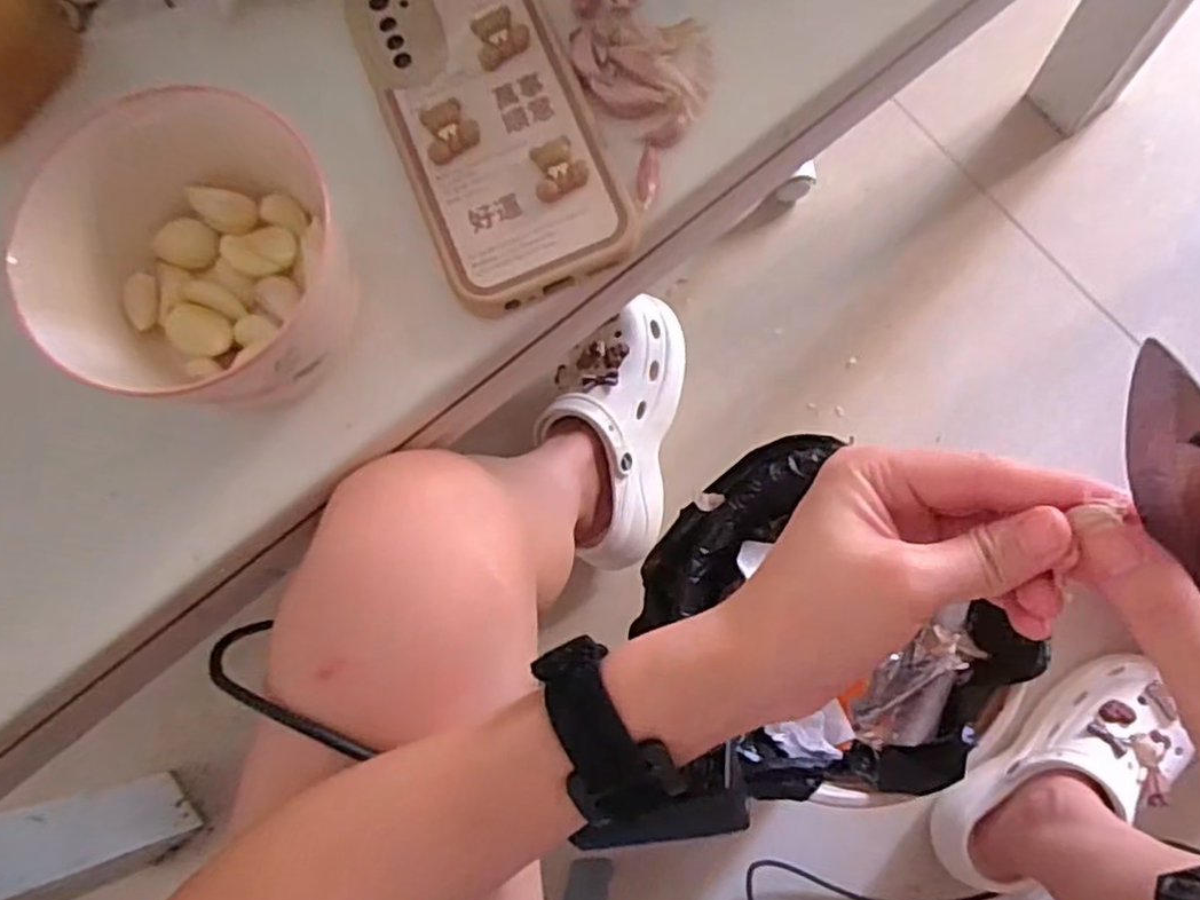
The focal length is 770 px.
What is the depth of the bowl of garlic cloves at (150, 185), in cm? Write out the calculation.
Edge pixels: (5, 270), (352, 270)
True size: about 13.1 cm
Size in pixels = 352 - 5 = 347 px
Depth = focal length * true size / size in pixels = 770 * 13.1 / 347 = 29.1 cm
